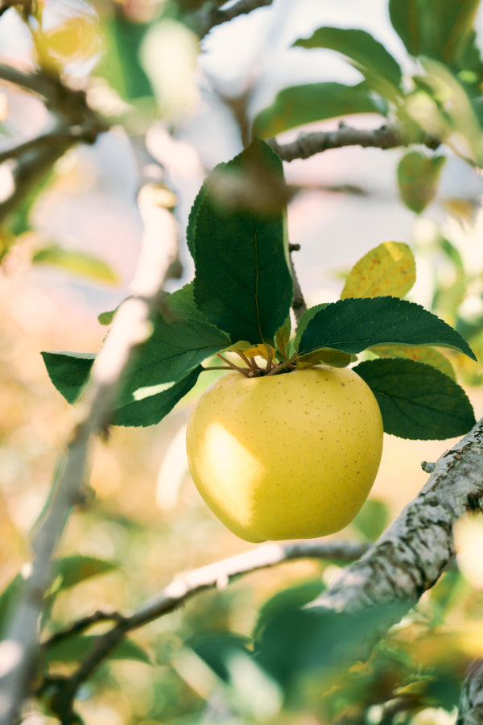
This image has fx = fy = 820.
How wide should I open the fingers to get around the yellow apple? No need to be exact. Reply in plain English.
3 in or so.
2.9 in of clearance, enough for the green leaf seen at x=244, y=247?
Yes.
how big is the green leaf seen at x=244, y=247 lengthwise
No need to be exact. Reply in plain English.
It measures roughly 3 in.
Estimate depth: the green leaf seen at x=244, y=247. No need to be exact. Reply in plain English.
12 in from the camera.
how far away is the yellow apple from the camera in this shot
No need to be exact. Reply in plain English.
Close to 13 in.
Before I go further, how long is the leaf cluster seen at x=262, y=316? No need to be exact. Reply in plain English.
It measures roughly 6 in.
